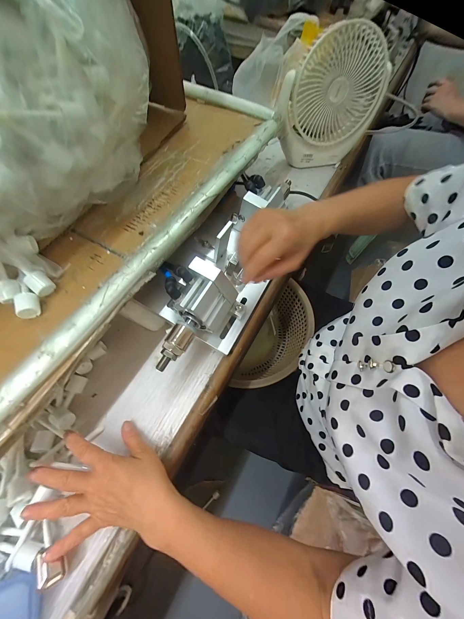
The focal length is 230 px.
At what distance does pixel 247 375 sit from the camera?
0.578m

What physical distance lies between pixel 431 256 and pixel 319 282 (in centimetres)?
107.1

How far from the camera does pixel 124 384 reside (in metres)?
0.327

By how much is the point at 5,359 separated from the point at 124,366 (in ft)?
0.435

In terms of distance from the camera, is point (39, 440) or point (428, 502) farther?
point (39, 440)

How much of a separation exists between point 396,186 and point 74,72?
371 mm

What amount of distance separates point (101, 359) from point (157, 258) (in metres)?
0.183

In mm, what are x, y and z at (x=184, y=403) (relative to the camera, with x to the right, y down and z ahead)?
(-66, 129, 309)

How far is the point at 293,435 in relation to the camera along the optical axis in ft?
1.358

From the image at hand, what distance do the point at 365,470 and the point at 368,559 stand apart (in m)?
0.083

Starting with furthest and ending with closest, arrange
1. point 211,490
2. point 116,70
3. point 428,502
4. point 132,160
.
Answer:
point 211,490 > point 132,160 > point 116,70 > point 428,502

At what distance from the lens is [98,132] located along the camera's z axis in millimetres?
230

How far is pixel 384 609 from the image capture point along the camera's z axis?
163 mm

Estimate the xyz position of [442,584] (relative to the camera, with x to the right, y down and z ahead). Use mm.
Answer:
(126, 165, 135)

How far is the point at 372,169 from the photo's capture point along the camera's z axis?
2.152ft

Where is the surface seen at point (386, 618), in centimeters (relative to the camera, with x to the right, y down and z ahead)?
(11.0, 22.0, 16.0)

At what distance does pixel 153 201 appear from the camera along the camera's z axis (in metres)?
0.328

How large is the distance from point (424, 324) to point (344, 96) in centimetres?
43.6

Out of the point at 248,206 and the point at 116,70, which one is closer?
the point at 116,70

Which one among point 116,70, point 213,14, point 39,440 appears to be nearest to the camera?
point 116,70

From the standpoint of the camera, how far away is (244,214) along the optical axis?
364 millimetres

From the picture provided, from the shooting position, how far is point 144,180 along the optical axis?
0.350 meters

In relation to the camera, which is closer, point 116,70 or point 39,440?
point 116,70
